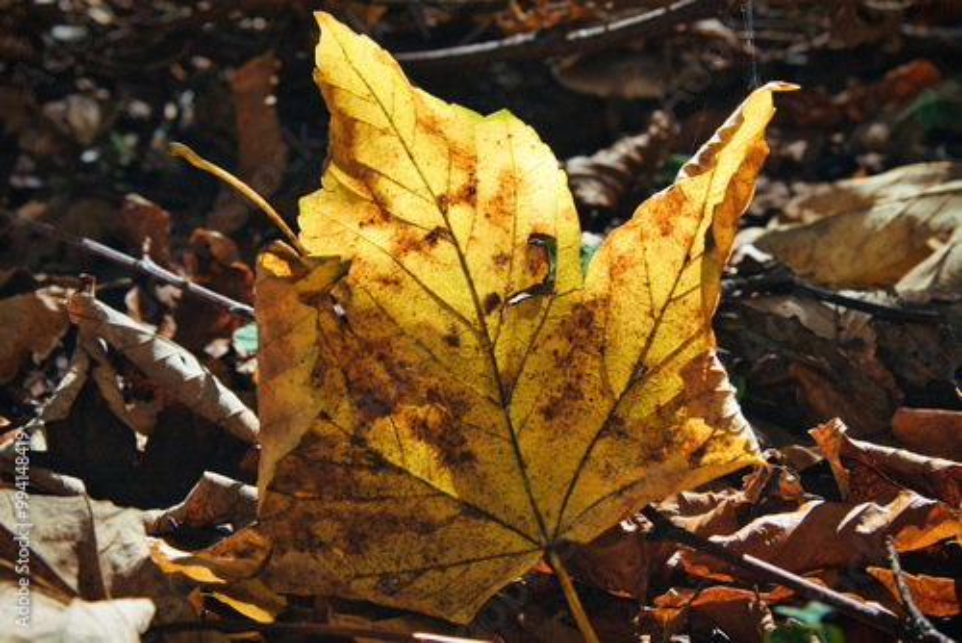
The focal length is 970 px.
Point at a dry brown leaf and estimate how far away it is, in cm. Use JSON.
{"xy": [166, 366], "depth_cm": 20.2}
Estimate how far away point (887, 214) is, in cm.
26.3
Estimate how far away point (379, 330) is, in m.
0.161
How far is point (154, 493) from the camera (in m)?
0.196
